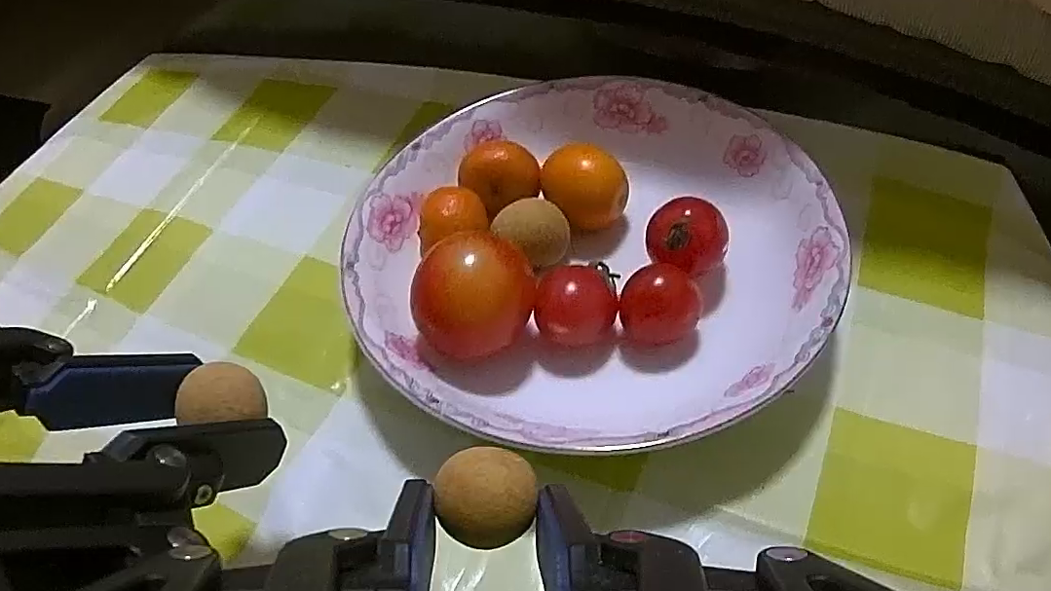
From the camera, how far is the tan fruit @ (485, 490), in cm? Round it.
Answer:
14
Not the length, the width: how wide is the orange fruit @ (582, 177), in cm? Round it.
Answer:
4
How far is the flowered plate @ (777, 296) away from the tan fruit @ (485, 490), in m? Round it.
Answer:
0.16
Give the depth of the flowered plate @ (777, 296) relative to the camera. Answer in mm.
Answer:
248
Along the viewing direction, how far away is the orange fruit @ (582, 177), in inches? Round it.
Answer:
11
